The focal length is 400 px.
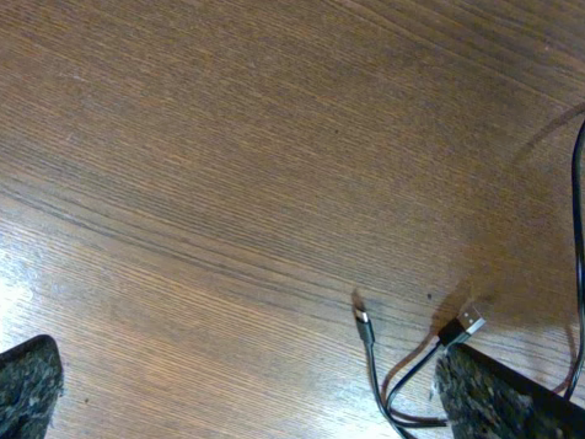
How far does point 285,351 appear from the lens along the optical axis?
25.8cm

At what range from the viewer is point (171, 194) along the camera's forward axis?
22.9 centimetres

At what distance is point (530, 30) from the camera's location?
0.721 ft

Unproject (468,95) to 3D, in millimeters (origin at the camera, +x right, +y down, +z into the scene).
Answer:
(96, -68, 226)

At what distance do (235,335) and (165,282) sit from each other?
0.184 ft

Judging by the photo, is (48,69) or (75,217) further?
(75,217)

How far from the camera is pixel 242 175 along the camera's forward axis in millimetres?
229

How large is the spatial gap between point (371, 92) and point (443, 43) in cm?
4.4

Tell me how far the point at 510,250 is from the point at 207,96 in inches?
7.86

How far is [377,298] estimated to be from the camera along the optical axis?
252mm

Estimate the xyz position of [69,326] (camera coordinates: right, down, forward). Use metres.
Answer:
(-0.144, 0.069, 0.246)

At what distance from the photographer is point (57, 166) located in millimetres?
221

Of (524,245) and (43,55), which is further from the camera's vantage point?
(524,245)

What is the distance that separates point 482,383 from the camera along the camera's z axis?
0.277ft

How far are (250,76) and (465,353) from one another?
0.175 meters

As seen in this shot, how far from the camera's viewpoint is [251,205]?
233 mm

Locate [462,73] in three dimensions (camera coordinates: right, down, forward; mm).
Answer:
(91, -79, 223)

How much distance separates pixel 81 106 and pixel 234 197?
10.0 cm

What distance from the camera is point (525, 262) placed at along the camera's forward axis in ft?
0.825

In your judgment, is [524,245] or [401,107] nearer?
[401,107]

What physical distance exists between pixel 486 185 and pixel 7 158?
27.8cm
